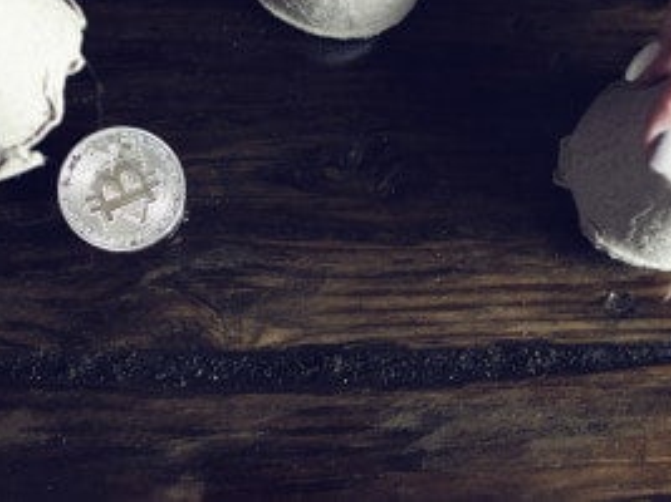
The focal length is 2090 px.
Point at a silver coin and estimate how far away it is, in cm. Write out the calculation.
Position in the image: (121, 189)
Edge pixels: (59, 181), (184, 197)
Size in pixels = √((184 - 59)² + (197 - 181)²) = 126 px
Real size ≈ 3.9 cm
Distance = focal length · real size / size in pixels = 2090 · 3.9 / 126 = 64.7 cm
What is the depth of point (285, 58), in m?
0.666
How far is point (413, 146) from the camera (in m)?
0.661
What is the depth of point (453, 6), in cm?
67.0
